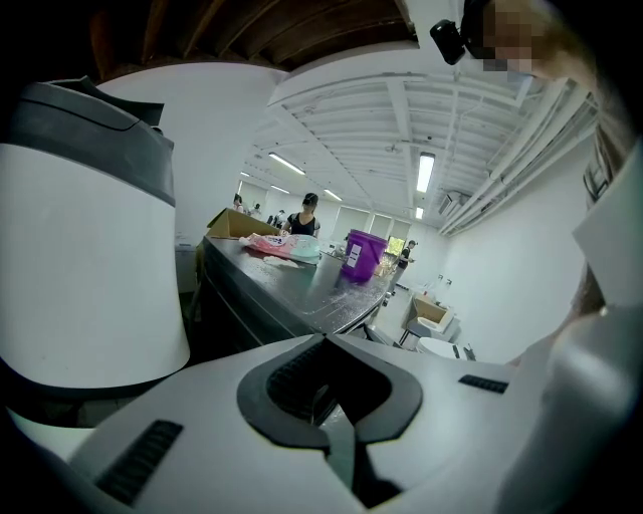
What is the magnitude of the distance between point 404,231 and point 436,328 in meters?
3.008

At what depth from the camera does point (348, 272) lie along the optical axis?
57.9cm

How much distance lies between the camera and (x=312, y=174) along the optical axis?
12.900ft

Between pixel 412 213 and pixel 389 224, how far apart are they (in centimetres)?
75.6

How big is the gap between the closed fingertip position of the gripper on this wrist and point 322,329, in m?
0.098

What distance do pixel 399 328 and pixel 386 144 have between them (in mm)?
3006

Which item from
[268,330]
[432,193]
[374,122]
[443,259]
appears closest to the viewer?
[268,330]

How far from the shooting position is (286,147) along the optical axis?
2.841 meters

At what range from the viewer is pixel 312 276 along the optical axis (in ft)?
1.331

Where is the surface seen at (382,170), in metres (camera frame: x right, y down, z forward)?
(1.325, -1.916, 2.811)

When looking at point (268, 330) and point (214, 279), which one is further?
point (214, 279)

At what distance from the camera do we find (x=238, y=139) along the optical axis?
1062 millimetres

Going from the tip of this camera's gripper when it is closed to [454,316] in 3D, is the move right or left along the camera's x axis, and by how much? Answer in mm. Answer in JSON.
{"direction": "right", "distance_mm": 1918}

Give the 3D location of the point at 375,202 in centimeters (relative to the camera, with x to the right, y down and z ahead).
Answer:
(166.6, -174.8, 424.5)

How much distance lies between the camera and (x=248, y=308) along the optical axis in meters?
0.281

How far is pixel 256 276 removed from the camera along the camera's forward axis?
0.293m

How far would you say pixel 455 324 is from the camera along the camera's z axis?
1.655 meters

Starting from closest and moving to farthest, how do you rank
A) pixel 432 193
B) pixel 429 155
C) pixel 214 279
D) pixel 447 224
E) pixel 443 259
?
pixel 214 279 < pixel 429 155 < pixel 432 193 < pixel 447 224 < pixel 443 259

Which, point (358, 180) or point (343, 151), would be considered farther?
point (358, 180)

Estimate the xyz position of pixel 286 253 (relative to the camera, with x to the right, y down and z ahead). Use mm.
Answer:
(-105, -22, 480)

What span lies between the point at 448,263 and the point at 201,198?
522.2cm

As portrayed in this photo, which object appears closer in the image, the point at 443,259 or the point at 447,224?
the point at 447,224

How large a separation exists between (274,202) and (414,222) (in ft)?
14.104

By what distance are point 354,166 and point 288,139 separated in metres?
1.538

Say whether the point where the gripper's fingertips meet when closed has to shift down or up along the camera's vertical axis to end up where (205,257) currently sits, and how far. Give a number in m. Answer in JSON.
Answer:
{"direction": "up", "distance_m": 0.063}

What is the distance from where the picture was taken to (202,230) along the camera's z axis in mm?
1132

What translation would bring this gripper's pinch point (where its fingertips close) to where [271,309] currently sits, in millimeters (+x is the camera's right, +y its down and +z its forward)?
(-87, 28, 129)
